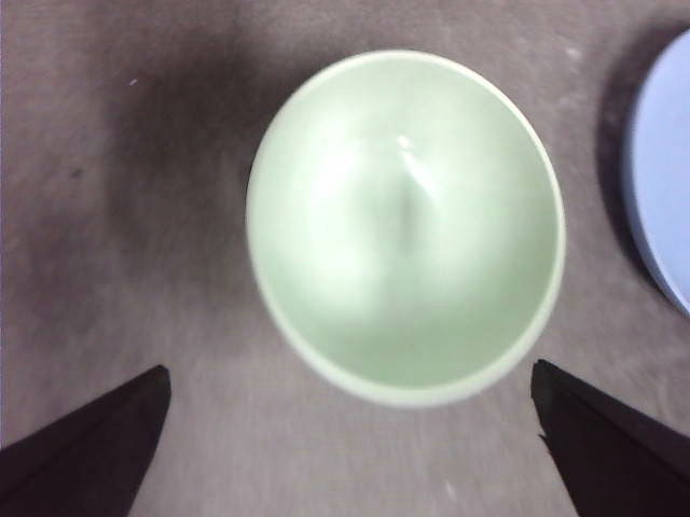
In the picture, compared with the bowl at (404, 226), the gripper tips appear lower.
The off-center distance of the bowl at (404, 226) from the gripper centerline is 26 millimeters to the right.
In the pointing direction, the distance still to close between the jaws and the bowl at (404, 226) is 136 millimeters.
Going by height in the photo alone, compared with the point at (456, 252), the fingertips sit lower.
